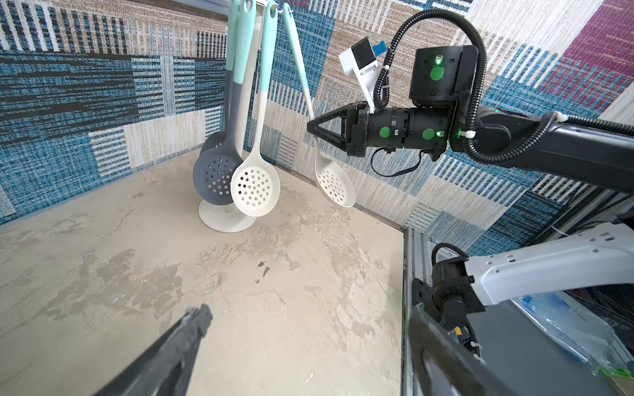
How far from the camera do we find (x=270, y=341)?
1.187 feet

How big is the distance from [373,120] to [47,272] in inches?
21.71

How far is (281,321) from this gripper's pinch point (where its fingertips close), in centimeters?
33.9

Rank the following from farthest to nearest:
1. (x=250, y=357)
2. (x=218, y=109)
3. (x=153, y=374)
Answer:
(x=218, y=109), (x=250, y=357), (x=153, y=374)

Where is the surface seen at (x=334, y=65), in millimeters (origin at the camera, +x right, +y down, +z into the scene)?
(77, -333, 624)

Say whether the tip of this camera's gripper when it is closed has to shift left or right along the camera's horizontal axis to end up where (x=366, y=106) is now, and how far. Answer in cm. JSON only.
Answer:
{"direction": "right", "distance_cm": 8.8}

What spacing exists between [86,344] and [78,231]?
0.689 ft

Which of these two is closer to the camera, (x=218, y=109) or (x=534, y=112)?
(x=534, y=112)

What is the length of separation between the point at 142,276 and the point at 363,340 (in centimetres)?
40.6

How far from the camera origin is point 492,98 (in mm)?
513

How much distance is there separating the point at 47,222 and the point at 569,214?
114.0cm

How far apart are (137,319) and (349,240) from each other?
0.463 m

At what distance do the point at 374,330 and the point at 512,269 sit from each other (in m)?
0.250

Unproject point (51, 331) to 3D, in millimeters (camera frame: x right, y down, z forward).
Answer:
(-342, 176, 297)

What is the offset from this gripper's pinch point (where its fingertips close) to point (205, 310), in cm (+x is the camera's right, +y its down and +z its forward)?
(-4.4, -0.3, 0.1)

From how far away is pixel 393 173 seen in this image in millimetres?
681

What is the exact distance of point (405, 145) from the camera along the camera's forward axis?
13.06 inches

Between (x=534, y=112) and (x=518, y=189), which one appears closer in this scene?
(x=534, y=112)

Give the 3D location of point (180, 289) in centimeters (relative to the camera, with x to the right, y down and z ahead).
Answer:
(-21.9, 15.8, 38.4)

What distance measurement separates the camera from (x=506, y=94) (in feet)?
1.645

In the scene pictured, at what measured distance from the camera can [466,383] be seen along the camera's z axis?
65mm

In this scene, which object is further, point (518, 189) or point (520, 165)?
point (518, 189)

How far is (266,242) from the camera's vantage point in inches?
20.41

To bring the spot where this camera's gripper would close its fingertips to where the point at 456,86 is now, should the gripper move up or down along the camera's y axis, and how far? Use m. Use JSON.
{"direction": "up", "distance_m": 0.175}

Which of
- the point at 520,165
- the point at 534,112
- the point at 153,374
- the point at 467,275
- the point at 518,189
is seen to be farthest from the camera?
the point at 518,189

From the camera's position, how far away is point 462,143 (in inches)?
11.38

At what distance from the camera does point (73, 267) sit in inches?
14.27
